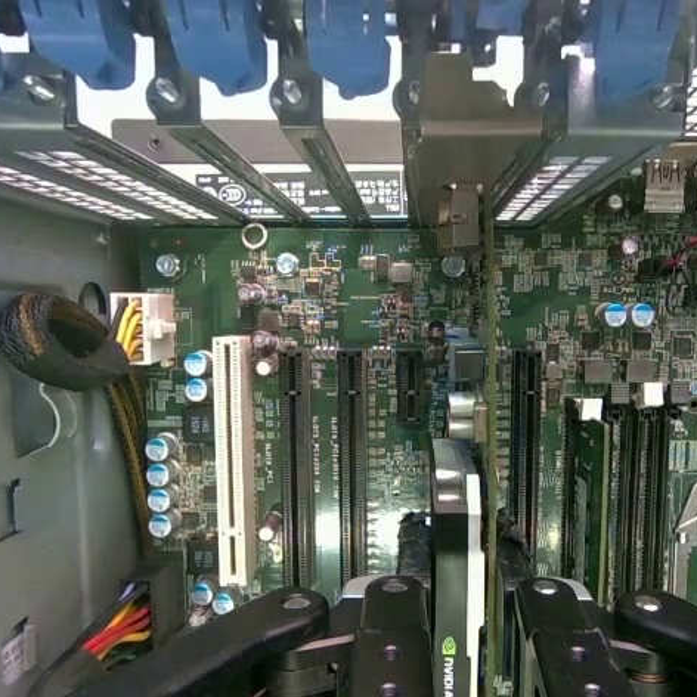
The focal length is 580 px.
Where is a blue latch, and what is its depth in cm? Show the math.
Position in the image: (349, 43)
Opposite edges: (307, 49), (389, 49)
Span in pixels = 389 − 307 = 82 px
Physical span ≈ 1.2 cm
Depth = focal length × physical span ÷ span in pixels = 580 × 1.2 ÷ 82 = 8.5 cm
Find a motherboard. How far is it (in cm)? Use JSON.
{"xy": [358, 297], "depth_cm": 20.6}
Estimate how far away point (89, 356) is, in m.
0.16
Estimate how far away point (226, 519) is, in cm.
19.9
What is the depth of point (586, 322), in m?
0.21
